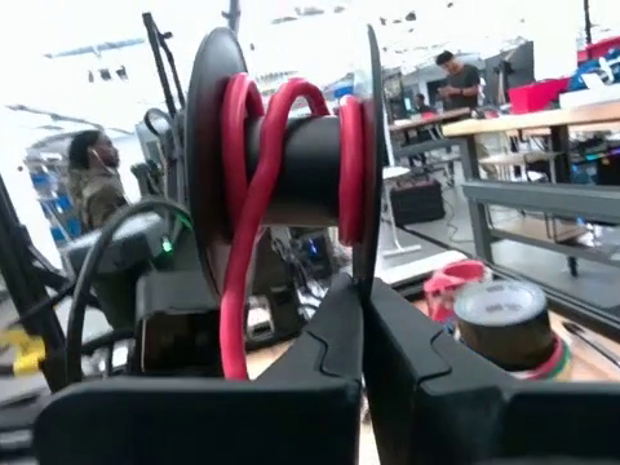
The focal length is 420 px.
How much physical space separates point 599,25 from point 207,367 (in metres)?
3.542

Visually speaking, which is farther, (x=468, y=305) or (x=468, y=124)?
(x=468, y=124)

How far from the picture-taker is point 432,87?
197.24 inches

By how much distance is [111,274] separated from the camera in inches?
10.36

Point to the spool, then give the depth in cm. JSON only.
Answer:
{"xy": [292, 163], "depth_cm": 10.3}

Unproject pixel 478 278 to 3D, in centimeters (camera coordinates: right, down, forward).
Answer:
(27.1, 7.3, 66.5)

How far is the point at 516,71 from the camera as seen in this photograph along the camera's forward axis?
8.181ft

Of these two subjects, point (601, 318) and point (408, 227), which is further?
point (408, 227)

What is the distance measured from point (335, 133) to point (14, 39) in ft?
18.260

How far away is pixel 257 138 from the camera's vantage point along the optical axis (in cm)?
10.6

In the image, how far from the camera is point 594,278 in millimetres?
2296

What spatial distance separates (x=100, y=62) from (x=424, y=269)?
16.567ft

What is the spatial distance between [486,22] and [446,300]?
480.2cm

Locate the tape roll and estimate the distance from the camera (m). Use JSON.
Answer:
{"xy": [503, 320], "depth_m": 0.467}

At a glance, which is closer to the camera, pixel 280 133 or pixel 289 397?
pixel 289 397

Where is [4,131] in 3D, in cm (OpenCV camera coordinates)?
(-324.9, -108.0, 445.9)

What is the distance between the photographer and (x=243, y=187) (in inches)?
4.04

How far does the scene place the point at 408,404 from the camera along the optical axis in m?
0.067

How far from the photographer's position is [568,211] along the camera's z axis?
60.59 inches
